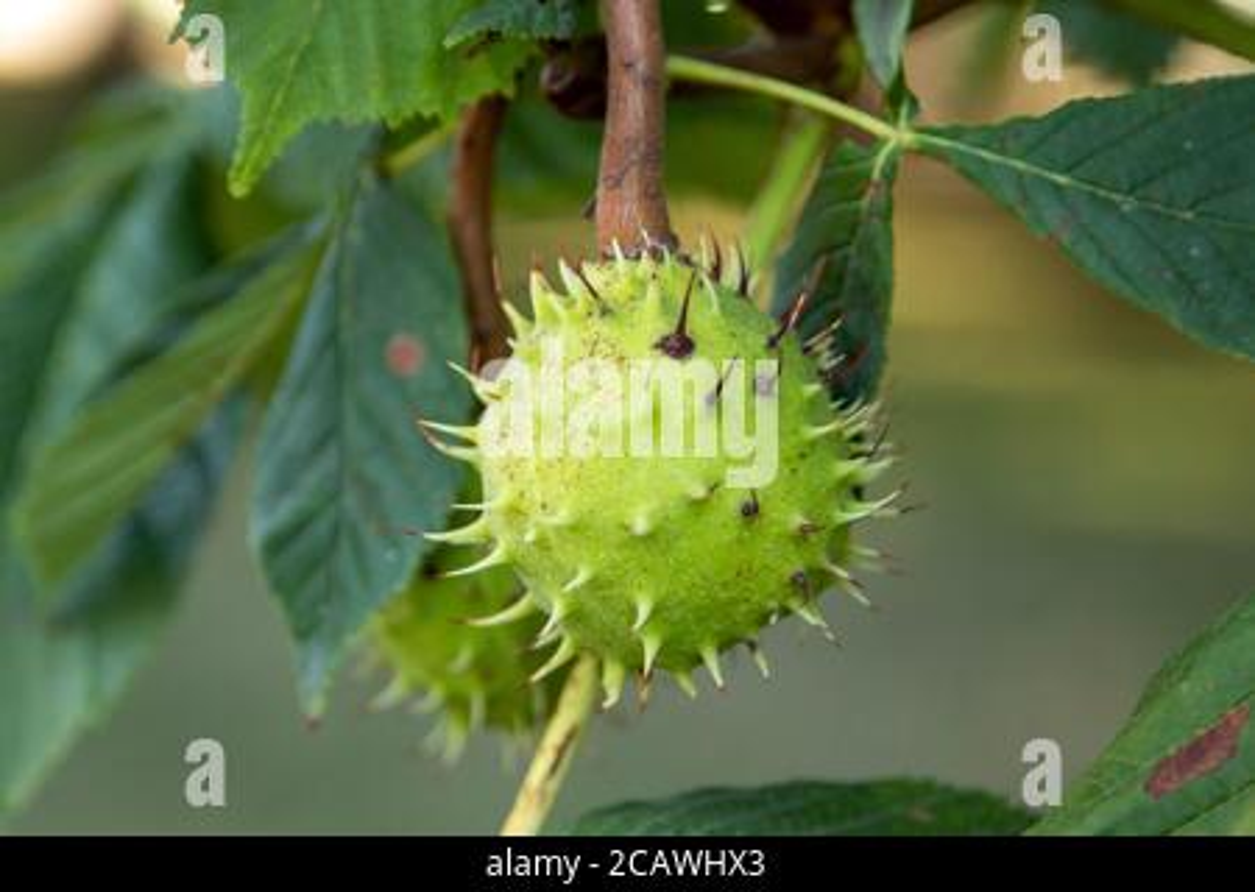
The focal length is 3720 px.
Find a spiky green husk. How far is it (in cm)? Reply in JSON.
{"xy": [667, 511], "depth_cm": 43.5}
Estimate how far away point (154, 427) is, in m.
0.598
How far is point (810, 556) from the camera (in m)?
0.444
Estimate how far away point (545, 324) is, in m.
0.448
